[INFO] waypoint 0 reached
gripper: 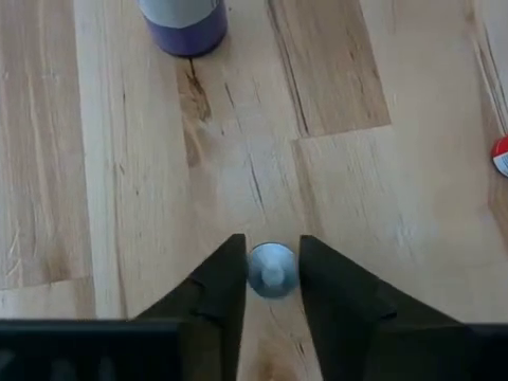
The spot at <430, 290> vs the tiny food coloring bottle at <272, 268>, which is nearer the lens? The tiny food coloring bottle at <272, 268> is nearer the lens.
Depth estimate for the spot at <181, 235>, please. It's about 14.0 cm away.
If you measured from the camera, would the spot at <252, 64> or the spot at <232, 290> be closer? The spot at <232, 290> is the nearer one.
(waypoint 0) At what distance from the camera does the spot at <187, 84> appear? Somewhere near 15.2 cm.
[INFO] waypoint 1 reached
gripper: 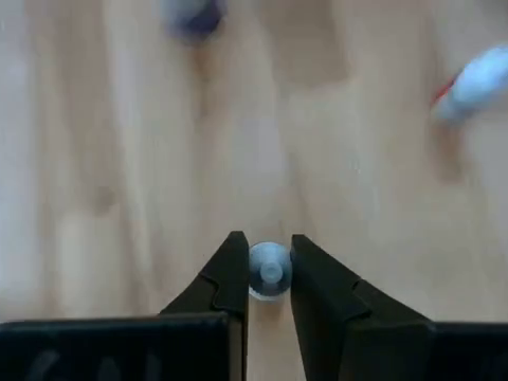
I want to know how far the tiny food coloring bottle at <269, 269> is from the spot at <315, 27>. About 15.4 cm.
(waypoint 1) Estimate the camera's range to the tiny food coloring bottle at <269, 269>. Close to 9.3 cm.
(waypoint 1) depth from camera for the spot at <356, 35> The spot at <356, 35> sits about 19.1 cm away.
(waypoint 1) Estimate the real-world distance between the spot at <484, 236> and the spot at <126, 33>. About 22.7 cm.
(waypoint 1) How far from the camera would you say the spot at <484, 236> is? Somewhere near 17.1 cm.
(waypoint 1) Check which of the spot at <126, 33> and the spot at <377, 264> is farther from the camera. My answer is the spot at <126, 33>.
